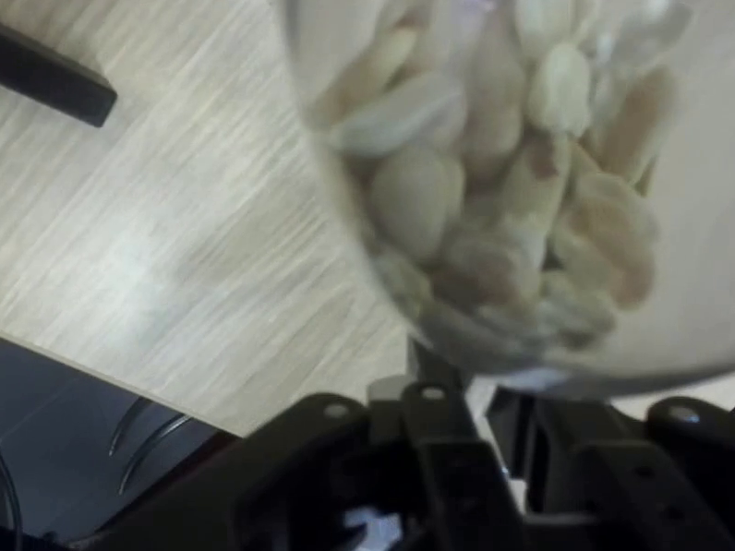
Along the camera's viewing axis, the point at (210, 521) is 0.091 metres out.
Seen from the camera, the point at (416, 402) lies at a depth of 0.126 metres.
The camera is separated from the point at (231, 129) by 0.191 metres.
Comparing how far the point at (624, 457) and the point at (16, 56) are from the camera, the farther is the point at (16, 56).
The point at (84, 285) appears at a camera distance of 0.190 metres.
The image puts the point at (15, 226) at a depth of 0.173 metres.
